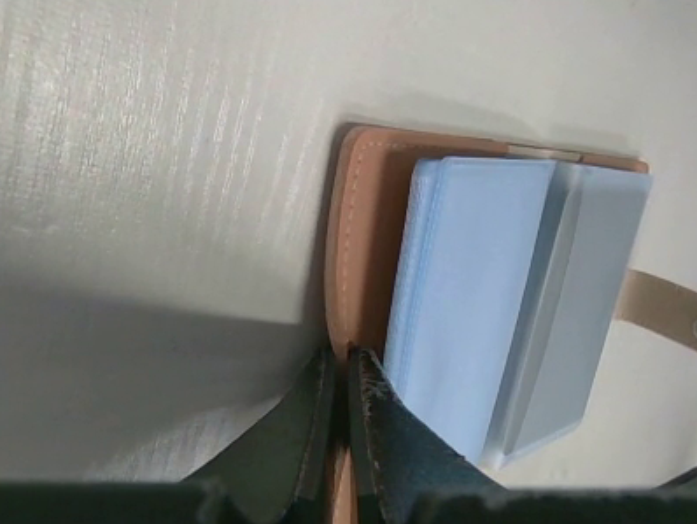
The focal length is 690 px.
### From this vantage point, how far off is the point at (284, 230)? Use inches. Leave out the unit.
5.0

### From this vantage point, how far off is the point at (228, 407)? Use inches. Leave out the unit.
5.1

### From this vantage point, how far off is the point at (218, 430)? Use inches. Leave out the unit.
5.1

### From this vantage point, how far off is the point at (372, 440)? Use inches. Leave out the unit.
3.6

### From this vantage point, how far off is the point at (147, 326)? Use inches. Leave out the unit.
4.4

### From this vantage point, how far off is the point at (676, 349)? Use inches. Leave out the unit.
13.8

